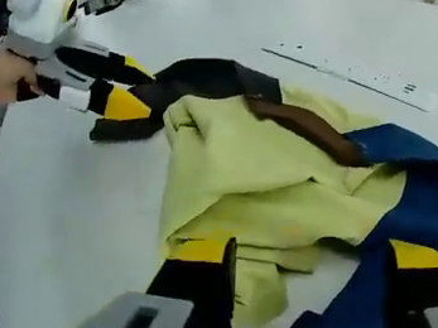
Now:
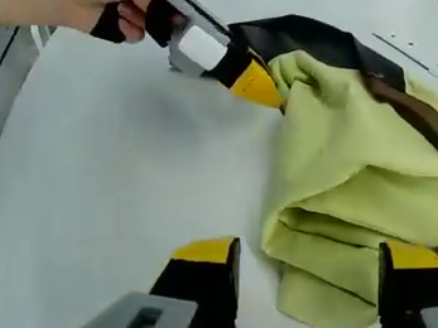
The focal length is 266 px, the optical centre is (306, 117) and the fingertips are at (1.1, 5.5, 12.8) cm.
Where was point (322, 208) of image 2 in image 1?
[197, 235]
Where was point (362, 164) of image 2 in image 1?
[220, 194]
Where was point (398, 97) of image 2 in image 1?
[276, 111]
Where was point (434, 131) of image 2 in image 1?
[313, 133]
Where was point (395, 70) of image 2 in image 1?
[272, 84]
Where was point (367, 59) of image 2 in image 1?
[248, 82]
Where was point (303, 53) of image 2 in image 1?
[189, 97]
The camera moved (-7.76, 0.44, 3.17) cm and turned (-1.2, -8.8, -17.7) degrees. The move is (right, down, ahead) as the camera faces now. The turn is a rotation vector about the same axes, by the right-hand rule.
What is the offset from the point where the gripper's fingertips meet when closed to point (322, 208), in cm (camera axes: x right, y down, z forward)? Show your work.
In image 1: (197, 235)
Lens distortion: too large to triangulate
Estimated depth ≈ 13.4 cm
Right of the camera ≈ 0.9 cm
Down from the camera ≈ 4.8 cm
From the fingertips = (right, down, depth) − fingertips = (0.9, 4.8, 13.4) − (1.1, 5.5, 12.8) = (-0.2, -0.7, 0.6) cm
Would closing now pinch that exact spot? maybe
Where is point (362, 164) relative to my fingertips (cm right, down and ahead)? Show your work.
In image 1: (220, 194)
Lens distortion: too large to triangulate
Estimated depth ≈ 13.9 cm
Right of the camera = (x − centre x) × depth / focal length = (362 − 306) × 13.9 / 266 = 2.9 cm
Down from the camera = (y − centre y) × depth / focal length = (164 − 117) × 13.9 / 266 = 2.5 cm
From the fingertips = (right, down, depth) − fingertips = (2.9, 2.5, 13.9) − (1.1, 5.5, 12.8) = (1.8, -3.0, 1.1) cm
Would closing now pinch that exact spot? no
